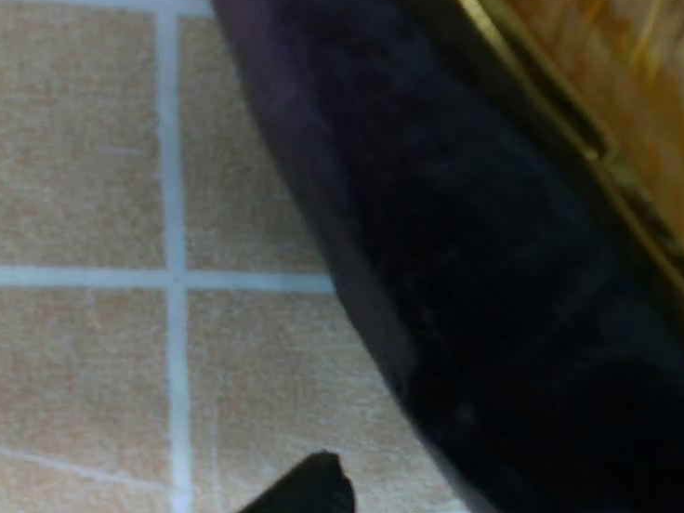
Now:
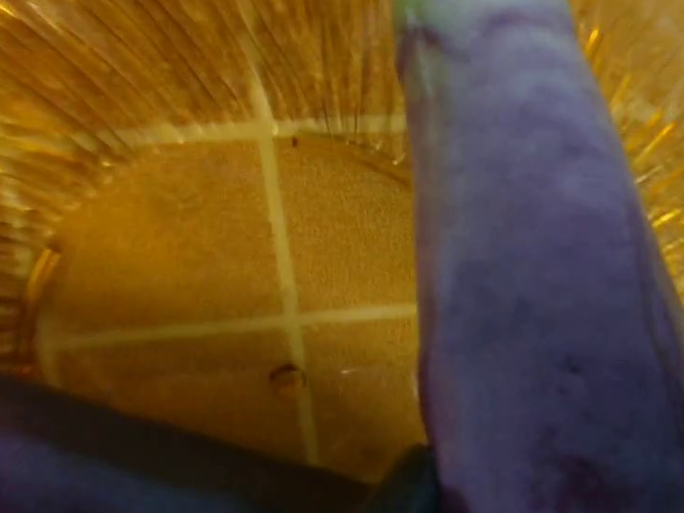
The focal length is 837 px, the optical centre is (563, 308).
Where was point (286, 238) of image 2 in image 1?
out of view
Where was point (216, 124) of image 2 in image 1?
out of view
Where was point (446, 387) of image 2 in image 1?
moved
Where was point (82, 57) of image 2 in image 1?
out of view
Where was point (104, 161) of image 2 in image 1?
out of view
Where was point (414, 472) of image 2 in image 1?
on the gripper
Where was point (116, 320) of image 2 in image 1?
out of view
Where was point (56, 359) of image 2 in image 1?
out of view
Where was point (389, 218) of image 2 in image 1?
out of view
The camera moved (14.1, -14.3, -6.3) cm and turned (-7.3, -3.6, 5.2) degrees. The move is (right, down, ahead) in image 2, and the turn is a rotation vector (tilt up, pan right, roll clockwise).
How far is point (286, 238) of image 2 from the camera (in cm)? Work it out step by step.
Same point in image 1: out of view, so can't triangulate
Depth ≈ 17.4 cm
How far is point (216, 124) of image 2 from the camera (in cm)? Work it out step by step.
Same point in image 1: out of view, so can't triangulate
Depth ≈ 16.5 cm
